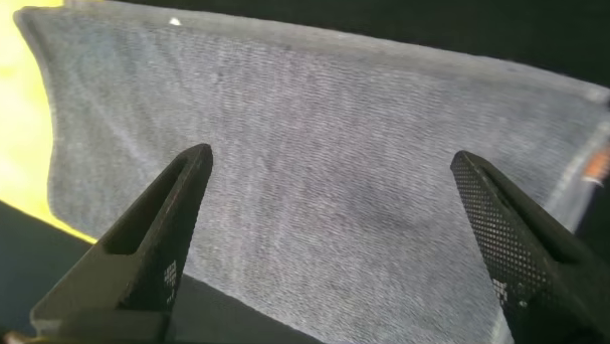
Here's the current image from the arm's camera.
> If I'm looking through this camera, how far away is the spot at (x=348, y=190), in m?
About 0.189 metres
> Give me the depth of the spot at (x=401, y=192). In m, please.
About 0.178 metres
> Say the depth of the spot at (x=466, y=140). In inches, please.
About 6.3 inches
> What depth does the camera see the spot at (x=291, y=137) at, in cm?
About 19.2 centimetres
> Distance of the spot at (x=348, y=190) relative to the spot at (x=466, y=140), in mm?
About 67 millimetres
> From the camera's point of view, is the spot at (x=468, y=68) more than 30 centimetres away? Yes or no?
No
